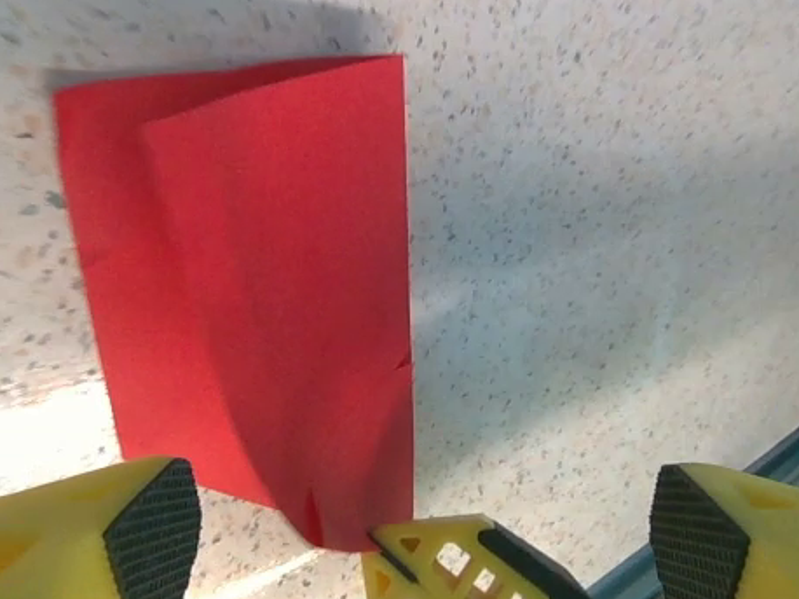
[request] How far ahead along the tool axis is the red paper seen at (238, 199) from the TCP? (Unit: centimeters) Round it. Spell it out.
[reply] ten centimetres
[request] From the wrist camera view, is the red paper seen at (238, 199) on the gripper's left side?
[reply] yes
